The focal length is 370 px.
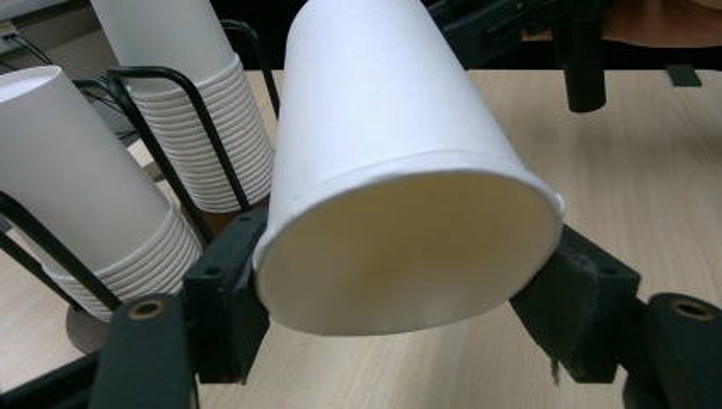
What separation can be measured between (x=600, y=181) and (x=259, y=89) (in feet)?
1.337

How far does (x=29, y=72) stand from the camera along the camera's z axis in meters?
0.174

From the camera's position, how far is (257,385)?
191 mm

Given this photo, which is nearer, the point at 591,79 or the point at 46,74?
the point at 46,74

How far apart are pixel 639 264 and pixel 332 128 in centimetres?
22.9

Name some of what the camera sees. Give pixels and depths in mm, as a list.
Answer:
- cup (401, 171): 50 mm

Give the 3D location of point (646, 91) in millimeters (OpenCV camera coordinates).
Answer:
(273, -109, 352)

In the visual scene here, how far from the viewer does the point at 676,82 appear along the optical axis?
0.351m

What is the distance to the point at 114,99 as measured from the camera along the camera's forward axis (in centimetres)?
18.0

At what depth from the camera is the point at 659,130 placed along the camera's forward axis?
30.2cm

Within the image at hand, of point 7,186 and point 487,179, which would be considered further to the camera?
point 7,186

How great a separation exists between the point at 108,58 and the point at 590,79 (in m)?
1.745

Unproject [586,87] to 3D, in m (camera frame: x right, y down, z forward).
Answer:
(0.155, -0.081, 0.253)

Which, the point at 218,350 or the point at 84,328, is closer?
the point at 218,350

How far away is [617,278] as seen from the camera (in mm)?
59

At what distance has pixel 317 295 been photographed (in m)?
0.073

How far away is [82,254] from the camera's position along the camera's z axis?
0.601 ft
